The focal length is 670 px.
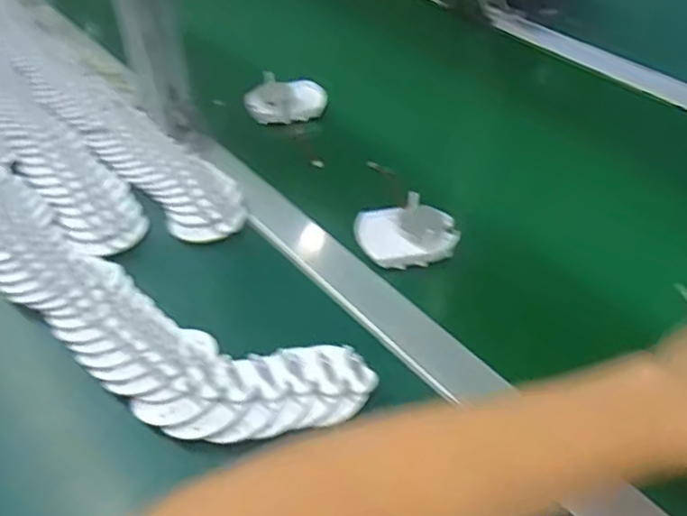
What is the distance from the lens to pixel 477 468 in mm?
282

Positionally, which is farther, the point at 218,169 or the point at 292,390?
the point at 218,169

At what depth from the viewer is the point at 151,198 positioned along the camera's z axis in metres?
0.597

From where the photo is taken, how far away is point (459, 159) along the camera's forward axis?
3.126 ft

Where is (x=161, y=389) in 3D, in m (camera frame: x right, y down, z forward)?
(-0.120, 0.087, 0.445)

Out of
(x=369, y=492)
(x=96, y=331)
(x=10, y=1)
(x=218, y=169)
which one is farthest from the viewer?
(x=10, y=1)

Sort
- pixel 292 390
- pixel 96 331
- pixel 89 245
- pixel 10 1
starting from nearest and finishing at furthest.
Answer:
1. pixel 292 390
2. pixel 96 331
3. pixel 89 245
4. pixel 10 1

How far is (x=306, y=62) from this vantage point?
2.561 feet

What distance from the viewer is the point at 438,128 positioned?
928 millimetres

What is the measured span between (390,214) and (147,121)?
26.4 centimetres

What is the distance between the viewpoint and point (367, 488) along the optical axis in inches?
10.48

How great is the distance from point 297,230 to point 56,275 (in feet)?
0.671

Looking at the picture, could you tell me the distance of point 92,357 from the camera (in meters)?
0.474

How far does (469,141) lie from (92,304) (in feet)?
2.021

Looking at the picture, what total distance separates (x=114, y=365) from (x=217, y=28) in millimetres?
361

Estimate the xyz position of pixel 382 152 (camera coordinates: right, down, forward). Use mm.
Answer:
(53, -142, 908)

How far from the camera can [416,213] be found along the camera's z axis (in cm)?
55.4

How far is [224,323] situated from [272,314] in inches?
1.64

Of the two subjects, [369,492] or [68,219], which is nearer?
[369,492]

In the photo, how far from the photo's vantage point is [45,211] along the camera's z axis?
574mm

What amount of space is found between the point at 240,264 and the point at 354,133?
366 millimetres

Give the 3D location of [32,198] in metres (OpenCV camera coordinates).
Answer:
(-0.270, -0.052, 0.583)

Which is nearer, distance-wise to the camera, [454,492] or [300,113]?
[454,492]
